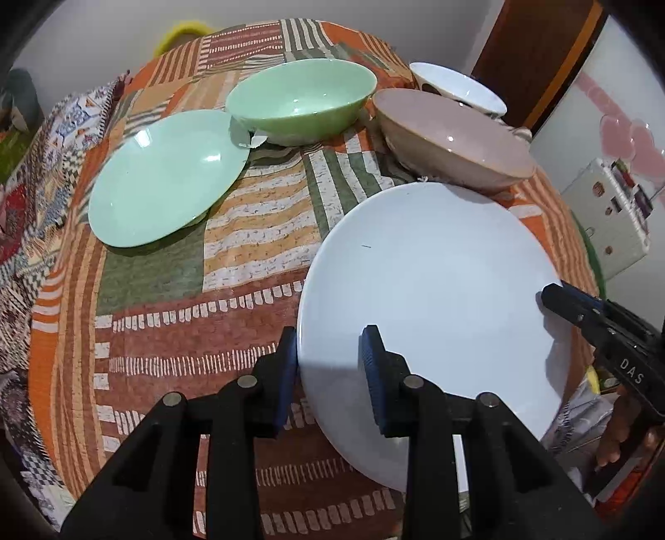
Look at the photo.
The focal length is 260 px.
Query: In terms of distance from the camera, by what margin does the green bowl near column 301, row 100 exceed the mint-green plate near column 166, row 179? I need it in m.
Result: 0.042 metres
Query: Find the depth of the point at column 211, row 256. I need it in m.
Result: 0.163 metres
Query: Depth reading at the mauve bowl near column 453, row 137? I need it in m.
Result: 0.222 metres
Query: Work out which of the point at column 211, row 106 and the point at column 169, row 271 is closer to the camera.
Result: the point at column 169, row 271
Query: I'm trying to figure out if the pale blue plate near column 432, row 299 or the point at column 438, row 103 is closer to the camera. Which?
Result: the pale blue plate near column 432, row 299
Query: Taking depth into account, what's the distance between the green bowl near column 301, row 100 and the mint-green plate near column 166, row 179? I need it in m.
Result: 0.169 metres
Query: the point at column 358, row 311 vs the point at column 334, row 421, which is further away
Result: the point at column 358, row 311
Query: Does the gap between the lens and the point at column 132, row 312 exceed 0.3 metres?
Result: no
